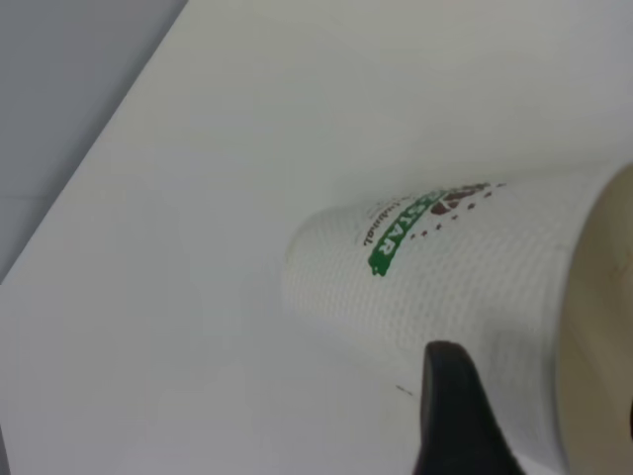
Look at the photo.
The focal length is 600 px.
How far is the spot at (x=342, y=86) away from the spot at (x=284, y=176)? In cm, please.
That's roughly 5.8 cm.
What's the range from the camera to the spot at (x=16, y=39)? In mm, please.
365 mm.
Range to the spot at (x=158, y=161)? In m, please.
I'd estimate 0.404 m.
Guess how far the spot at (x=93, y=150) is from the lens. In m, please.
0.462 m from the camera.
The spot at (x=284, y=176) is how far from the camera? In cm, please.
Looks like 32.5 cm.
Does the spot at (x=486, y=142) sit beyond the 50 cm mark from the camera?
no
